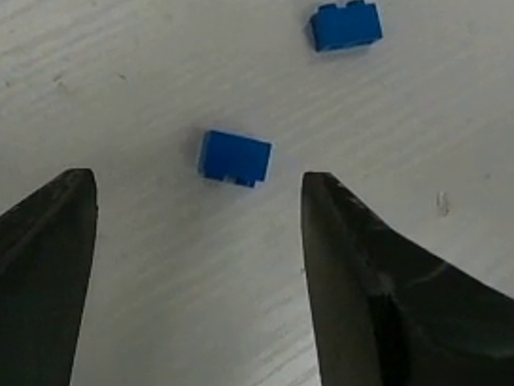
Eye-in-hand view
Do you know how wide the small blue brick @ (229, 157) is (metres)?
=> approximately 0.01m
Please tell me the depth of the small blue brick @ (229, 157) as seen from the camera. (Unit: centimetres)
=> approximately 18cm
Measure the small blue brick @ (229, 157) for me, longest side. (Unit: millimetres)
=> approximately 16mm
